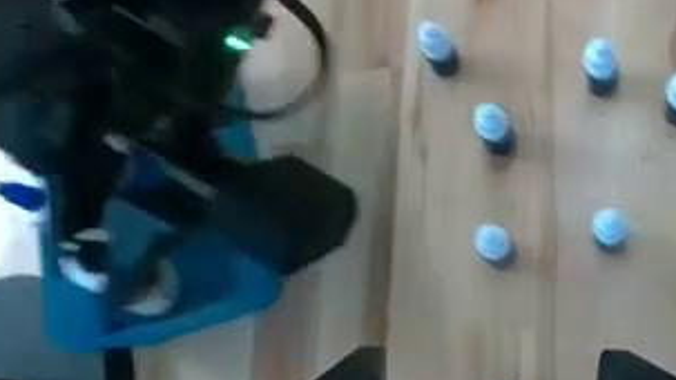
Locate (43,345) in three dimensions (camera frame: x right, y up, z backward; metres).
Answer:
(-0.187, -0.101, -0.484)

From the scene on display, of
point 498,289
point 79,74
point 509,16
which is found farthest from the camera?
point 509,16

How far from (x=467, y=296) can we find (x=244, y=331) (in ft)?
0.474

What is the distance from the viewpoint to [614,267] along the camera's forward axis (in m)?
0.395

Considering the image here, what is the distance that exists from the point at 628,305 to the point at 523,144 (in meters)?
0.116

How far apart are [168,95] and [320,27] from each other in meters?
0.219

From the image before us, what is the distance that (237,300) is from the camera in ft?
1.442

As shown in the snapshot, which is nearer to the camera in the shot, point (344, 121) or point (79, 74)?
point (79, 74)

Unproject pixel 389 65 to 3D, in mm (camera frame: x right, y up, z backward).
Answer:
(35, 80, -484)

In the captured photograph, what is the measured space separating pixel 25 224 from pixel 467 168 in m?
0.321

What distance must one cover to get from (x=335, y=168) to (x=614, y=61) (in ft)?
0.604

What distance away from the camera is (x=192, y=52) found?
0.295 m

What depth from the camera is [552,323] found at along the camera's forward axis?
39.9cm

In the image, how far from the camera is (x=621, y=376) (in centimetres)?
9.2

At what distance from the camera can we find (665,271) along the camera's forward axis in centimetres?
38.4

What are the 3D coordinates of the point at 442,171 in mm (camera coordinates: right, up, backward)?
(66, 11, -449)

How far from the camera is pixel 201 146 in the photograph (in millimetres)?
324

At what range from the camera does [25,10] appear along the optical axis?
308mm

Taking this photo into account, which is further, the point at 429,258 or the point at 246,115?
the point at 246,115

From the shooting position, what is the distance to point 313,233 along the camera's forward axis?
11.98 inches

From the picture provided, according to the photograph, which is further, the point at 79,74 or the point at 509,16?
the point at 509,16

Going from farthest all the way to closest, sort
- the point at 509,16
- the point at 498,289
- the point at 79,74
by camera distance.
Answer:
1. the point at 509,16
2. the point at 498,289
3. the point at 79,74

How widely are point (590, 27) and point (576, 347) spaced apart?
19.8 cm
